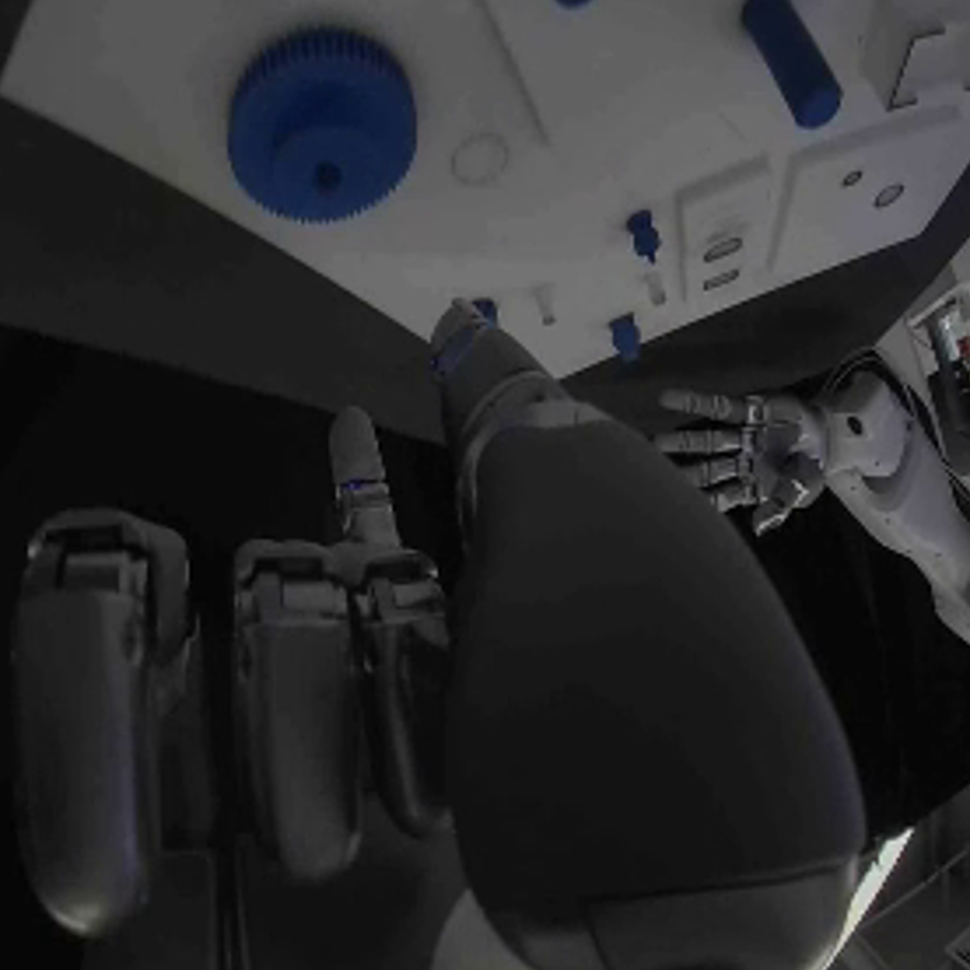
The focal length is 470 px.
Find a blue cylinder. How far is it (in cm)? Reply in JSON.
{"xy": [775, 26], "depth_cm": 9.6}
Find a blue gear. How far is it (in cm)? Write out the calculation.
Pixel: (327, 120)
Edges: (322, 29), (322, 222)
Size in the image = 222 - 29 = 193 px
Physical size: about 5.1 cm
Depth = focal length * physical size / size in the image = 470 * 5.1 / 193 = 12.4 cm
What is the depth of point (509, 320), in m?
0.284
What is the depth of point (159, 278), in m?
0.169
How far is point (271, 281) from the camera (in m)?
0.198
